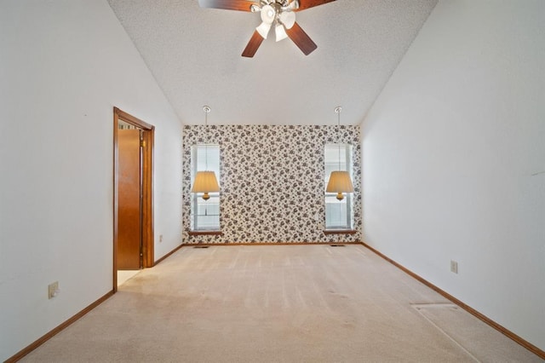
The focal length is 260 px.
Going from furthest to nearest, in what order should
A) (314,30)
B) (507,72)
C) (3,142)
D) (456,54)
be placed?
1. (314,30)
2. (456,54)
3. (507,72)
4. (3,142)

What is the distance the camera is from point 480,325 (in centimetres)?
222

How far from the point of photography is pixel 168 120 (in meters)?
4.56

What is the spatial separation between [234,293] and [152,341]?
102cm

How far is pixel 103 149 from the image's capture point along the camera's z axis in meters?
2.84

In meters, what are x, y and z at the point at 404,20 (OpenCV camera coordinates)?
(1.61, -1.95, 3.20)

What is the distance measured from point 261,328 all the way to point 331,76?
3.57 metres

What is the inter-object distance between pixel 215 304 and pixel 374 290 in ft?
5.79

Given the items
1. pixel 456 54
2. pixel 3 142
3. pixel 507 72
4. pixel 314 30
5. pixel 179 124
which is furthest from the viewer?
pixel 179 124

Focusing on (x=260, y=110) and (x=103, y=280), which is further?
(x=260, y=110)

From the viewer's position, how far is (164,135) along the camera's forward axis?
14.5 ft

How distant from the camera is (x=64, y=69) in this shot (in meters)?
2.30

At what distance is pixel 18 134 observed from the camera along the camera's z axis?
1859 mm

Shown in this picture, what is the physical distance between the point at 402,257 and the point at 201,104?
13.4 feet

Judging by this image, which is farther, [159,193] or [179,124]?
[179,124]

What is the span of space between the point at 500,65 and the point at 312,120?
10.7 ft

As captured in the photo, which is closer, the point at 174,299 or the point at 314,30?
the point at 174,299

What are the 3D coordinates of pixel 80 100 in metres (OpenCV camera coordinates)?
(-1.82, -0.77, 2.49)

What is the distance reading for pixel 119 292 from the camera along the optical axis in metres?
2.98

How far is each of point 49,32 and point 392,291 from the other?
4104 mm

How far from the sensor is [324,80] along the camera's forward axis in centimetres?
417

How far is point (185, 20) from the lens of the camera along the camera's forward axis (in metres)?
3.15

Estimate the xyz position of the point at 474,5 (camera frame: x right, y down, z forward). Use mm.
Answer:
(1882, -1636, 2447)
